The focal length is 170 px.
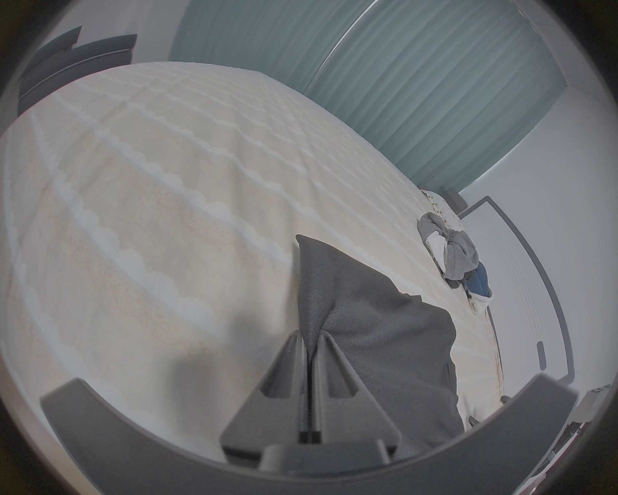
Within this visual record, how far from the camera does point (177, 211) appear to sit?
11.4cm

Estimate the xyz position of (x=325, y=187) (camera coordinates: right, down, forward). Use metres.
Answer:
(0.028, -0.098, 0.261)

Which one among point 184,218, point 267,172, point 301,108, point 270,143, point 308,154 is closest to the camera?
point 184,218

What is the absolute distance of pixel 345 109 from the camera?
3.603 ft

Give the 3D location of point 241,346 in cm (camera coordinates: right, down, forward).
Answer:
(-4.2, 6.3, 9.3)

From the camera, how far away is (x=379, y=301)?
0.528ft

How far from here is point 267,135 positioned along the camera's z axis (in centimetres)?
25.9

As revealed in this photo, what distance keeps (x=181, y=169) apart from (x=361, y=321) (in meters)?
0.223

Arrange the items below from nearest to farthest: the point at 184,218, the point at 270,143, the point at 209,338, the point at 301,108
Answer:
the point at 209,338 < the point at 184,218 < the point at 270,143 < the point at 301,108

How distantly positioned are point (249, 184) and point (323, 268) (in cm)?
12.2

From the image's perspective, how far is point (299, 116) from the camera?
1.443 ft

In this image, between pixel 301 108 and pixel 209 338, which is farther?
pixel 301 108

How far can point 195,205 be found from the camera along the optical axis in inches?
4.94

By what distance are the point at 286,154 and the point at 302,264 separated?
0.208 metres

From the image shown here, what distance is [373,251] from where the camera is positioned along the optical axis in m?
0.238

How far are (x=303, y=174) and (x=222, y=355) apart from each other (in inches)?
9.49

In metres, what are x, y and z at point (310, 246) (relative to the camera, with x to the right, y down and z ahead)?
(0.002, -0.001, 0.140)

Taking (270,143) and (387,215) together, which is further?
(387,215)

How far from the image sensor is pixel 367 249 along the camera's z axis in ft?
0.754

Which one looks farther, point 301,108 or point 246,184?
point 301,108

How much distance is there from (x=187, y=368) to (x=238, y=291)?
6.0 cm

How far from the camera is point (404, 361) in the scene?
0.145 m

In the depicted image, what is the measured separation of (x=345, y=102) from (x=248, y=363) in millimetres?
1600
